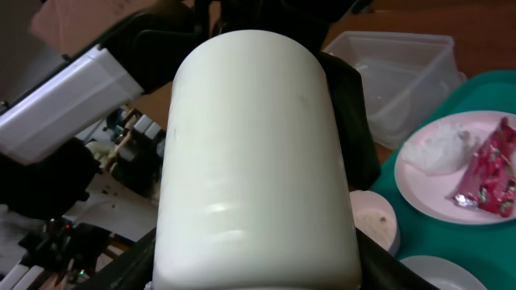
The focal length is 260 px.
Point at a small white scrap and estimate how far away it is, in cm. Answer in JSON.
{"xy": [438, 156], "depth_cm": 40.1}
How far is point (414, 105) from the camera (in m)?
0.444
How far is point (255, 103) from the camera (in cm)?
7.8
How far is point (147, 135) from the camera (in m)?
2.440
